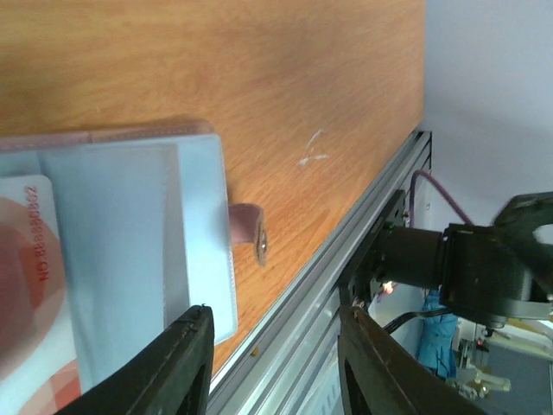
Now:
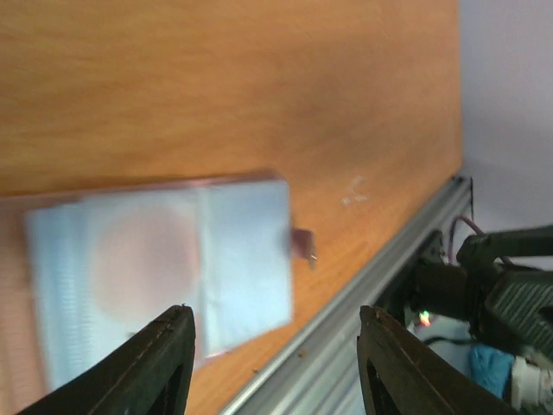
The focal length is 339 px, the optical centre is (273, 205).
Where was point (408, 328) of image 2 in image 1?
[372, 301]
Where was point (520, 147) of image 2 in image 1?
[481, 98]
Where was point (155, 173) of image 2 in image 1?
out of view
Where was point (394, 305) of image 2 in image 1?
[359, 280]
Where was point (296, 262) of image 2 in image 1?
[240, 249]
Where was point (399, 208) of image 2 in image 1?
[363, 168]
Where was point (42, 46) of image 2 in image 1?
out of view
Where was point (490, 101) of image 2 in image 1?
[454, 46]
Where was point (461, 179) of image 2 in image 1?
[422, 133]
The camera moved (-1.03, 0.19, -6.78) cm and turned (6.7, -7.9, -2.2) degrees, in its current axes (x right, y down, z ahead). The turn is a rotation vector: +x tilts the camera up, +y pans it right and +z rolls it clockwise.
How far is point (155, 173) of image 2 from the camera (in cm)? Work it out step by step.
In image 1: out of view, so can't triangulate
Estimated depth ≈ 16.3 cm
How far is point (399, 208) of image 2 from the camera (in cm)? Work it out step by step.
In image 1: (363, 168)
Lens distortion: small
Corrected for the turn = (363, 168) rotated by (-6.7, 7.9, 2.2) degrees = (415, 212)
Shift in x = 415 - 399 = 16 px
Pixels from centre = 415 - 273 = 142 px
Depth = (focal length · move right - pixels from centre · move ahead) / shift = (339 · (-1.03) - 142 · (-6.78)) / 16 = (-349.17 - (-962.76)) / 16 = 613.59 / 16 = 38.3 cm
